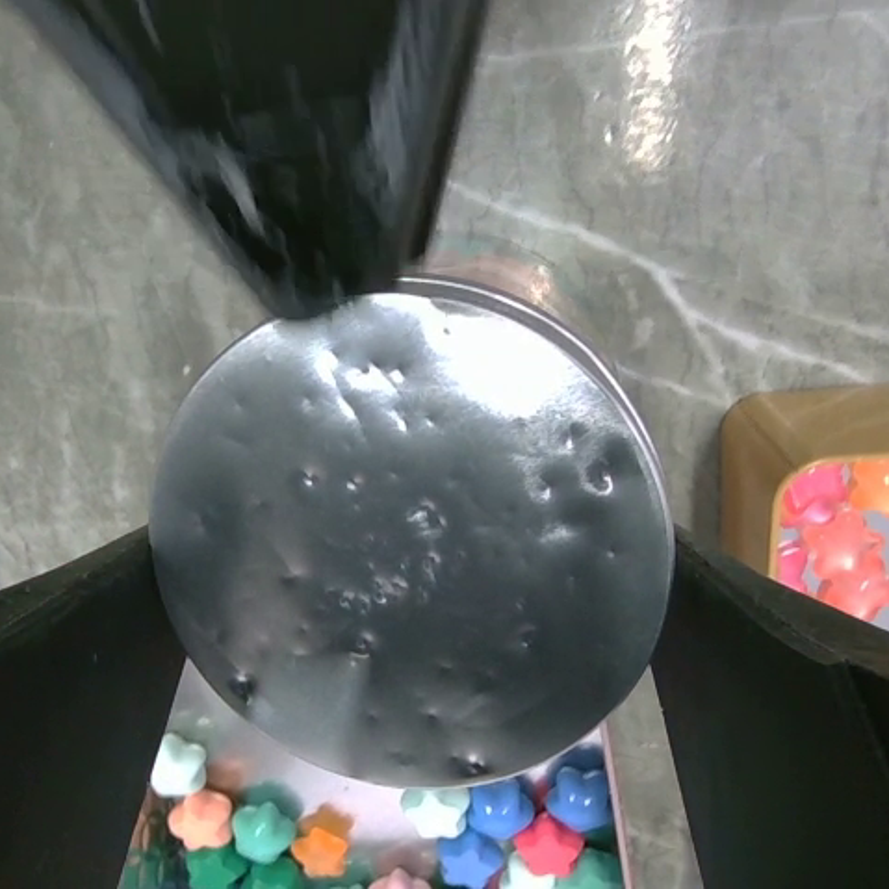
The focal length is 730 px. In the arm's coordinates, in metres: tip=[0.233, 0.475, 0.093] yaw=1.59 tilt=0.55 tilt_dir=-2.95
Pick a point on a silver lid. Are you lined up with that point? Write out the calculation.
Silver lid: pixel (411, 526)
Where the gripper would land: (417, 531)
Error right in the picture ≈ 0.004 m
Error up in the picture ≈ 0.018 m
Picture right, in the arm's axes = (cos(yaw), sin(yaw)) = (cos(1.59), sin(1.59)) = (-0.019, 1.000)
Picture up, in the arm's axes = (-sin(yaw), cos(yaw)) = (-1.000, -0.019)
Move = error right × picture right + error up × picture up = 0.004 × (-0.019, 1.000) + 0.018 × (-1.000, -0.019) = (-0.018, 0.004) m
Goal = tip + move = (0.233, 0.475) + (-0.018, 0.004) = (0.215, 0.479) m
Length of the move = √((-0.018)² + 0.004²) = 0.018 m
Lined up (within 0.02 m)? 0.018 < 0.02, so yes
